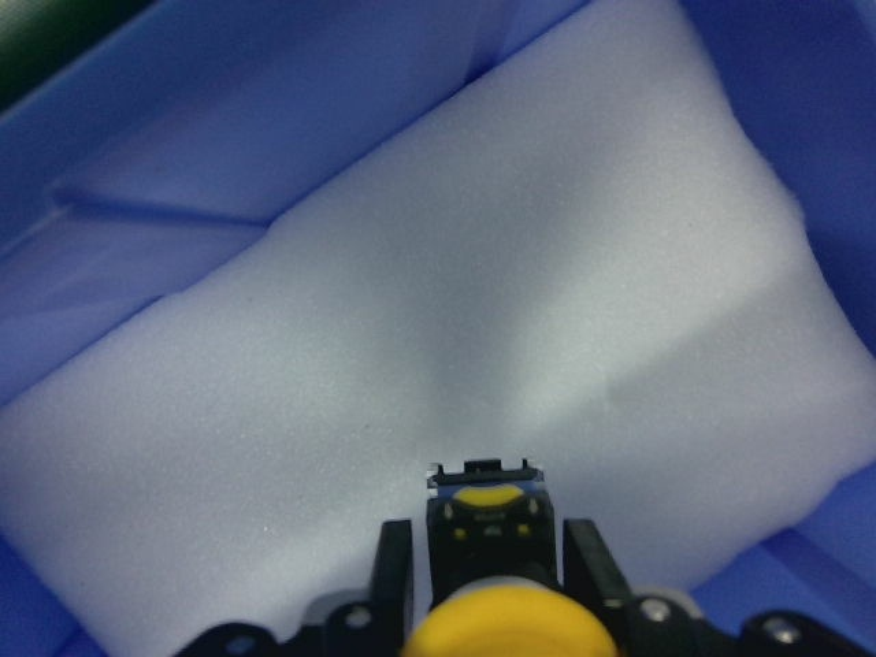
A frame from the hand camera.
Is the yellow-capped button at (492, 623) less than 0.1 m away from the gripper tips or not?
yep
